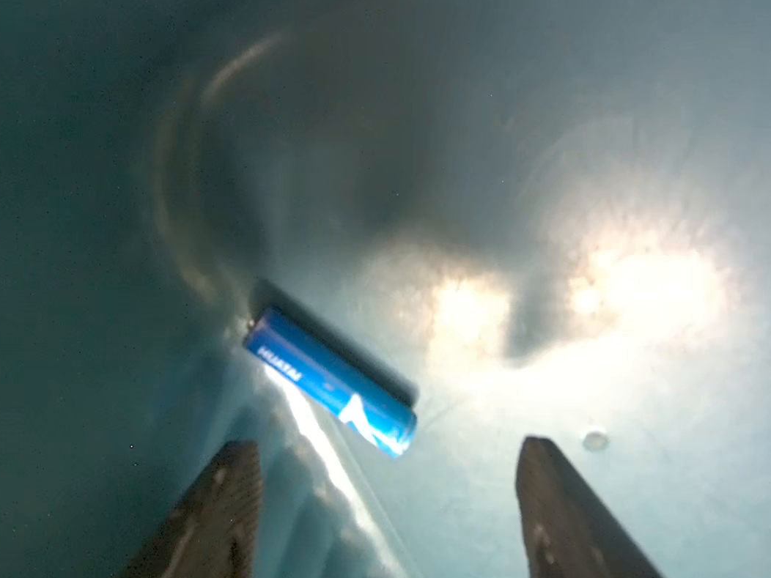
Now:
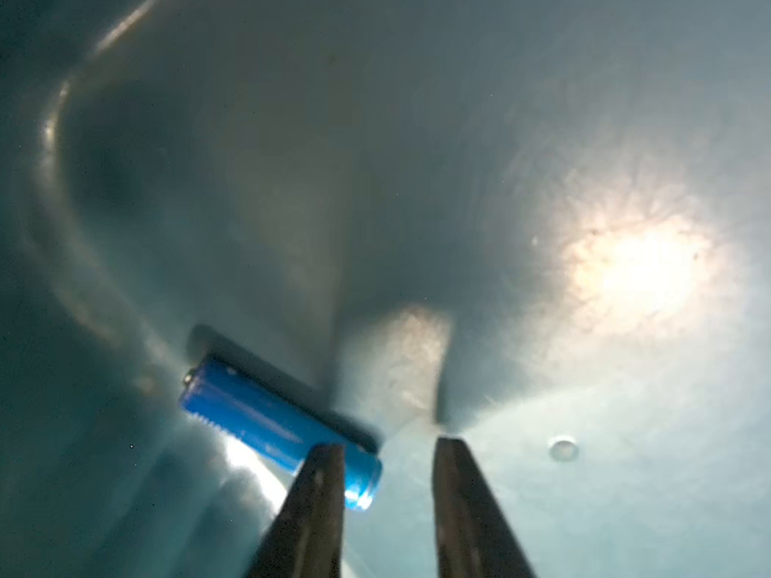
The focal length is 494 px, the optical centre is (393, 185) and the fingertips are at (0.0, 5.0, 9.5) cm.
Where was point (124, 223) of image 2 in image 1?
[227, 200]
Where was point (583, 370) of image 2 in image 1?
[619, 369]
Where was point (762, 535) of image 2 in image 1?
[761, 533]
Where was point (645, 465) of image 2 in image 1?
[665, 460]
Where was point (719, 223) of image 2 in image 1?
[753, 251]
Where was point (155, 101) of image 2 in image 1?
[266, 114]
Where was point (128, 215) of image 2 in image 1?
[231, 194]
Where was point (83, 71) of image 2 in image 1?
[215, 82]
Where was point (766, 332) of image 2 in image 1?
out of view
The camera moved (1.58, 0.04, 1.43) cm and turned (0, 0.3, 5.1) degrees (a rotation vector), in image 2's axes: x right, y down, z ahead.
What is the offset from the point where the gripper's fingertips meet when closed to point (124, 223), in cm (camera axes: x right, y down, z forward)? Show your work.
In image 1: (227, 200)
Lens distortion: small
With the camera's turn undone = (227, 200) rotated by (0, -0.3, -5.1) degrees = (226, 215)
Parallax in x = 226 - 124 = 102 px
Pixels from centre = 226 - 393 = -167 px
Depth = (focal length * move right - pixels from centre * move ahead) / parallax = (494 * 1.58 - (-167) * 1.43) / 102 = (780.52 - (-238.81)) / 102 = 1019.33 / 102 = 10.0 cm
Right of the camera = (x - centre x) * depth / focal length = (124 - 393) * 10.0 / 494 = -5.4 cm
Down from the camera = (y - centre y) * depth / focal length = (223 - 185) * 10.0 / 494 = 0.8 cm
From the fingertips = (right, down, depth) - fingertips = (-5.4, 0.8, 10.0) - (0.0, 5.0, 9.5) = (-5.4, -4.2, 0.5) cm
Between the fingers? no
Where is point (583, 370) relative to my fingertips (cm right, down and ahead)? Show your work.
In image 1: (619, 369)
Lens distortion: small
With the camera's turn undone = (619, 369) rotated by (0, -0.3, -5.1) degrees = (631, 348)
Parallax in x = 631 - 583 = 48 px
Pixels from centre = 631 - 393 = 238 px
Depth = (focal length * move right - pixels from centre * move ahead) / parallax = (494 * 1.58 - 238 * 1.43) / 48 = (780.52 - 340.34) / 48 = 440.18 / 48 = 9.2 cm
Right of the camera ≈ 3.5 cm
Down from the camera ≈ 3.2 cm
From the fingertips = (right, down, depth) - fingertips = (3.5, 3.2, 9.2) - (0.0, 5.0, 9.5) = (3.5, -1.8, -0.3) cm
Between the fingers? maybe
